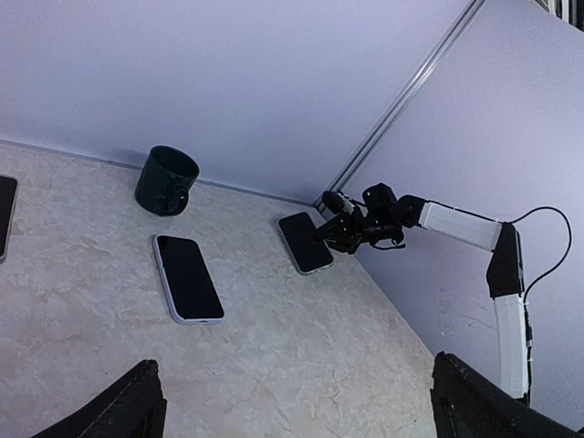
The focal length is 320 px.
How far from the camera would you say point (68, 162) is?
1.452 ft

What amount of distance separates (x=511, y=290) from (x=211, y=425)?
0.496m

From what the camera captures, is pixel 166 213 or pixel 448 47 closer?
pixel 166 213

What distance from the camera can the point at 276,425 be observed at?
0.323 metres

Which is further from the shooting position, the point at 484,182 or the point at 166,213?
the point at 484,182

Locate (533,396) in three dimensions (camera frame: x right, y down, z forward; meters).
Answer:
(0.582, 0.429, 0.544)

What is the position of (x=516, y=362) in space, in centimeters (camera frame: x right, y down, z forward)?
(38.6, 24.7, 42.4)

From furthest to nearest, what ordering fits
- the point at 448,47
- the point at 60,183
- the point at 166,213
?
1. the point at 448,47
2. the point at 166,213
3. the point at 60,183

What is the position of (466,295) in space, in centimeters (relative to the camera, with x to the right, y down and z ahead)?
(43.2, 18.9, 71.0)

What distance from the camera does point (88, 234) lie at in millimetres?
374

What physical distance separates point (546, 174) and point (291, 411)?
0.744 meters

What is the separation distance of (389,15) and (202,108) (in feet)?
1.625

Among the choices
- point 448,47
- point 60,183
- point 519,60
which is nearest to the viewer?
point 60,183

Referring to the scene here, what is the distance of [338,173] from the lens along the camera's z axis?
3.199ft

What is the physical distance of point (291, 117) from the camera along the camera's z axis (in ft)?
2.383

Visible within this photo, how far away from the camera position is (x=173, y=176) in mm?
455

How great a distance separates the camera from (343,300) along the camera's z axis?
64.1cm

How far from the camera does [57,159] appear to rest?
43.1 cm

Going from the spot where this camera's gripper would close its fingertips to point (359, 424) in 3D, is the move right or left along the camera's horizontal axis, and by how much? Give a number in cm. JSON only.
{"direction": "right", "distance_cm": 9.4}

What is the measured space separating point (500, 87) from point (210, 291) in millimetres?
847

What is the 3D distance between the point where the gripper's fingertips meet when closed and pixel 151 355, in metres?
0.279

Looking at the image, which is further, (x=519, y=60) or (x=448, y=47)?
(x=448, y=47)

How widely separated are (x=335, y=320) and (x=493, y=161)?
559 mm

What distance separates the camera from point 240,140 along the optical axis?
2.282 feet

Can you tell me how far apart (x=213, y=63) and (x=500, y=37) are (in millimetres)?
783

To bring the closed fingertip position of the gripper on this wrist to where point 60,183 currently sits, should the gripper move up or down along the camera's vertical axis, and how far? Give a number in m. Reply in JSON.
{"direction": "up", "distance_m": 0.104}

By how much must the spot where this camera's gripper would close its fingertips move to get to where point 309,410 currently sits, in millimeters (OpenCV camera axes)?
(20, 196, 274)
